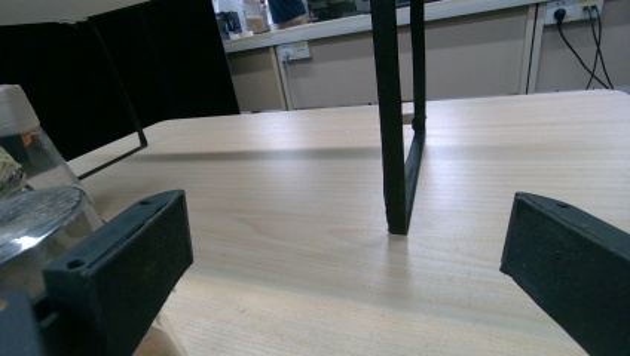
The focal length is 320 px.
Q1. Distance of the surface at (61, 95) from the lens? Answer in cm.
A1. 118.7 cm.

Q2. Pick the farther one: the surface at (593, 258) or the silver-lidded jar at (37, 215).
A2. The silver-lidded jar at (37, 215).

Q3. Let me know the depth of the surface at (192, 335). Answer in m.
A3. 0.179 m.

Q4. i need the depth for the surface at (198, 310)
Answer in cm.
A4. 19.5 cm.

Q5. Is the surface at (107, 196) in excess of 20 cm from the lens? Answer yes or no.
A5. Yes.

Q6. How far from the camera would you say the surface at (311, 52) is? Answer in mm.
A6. 1675 mm.

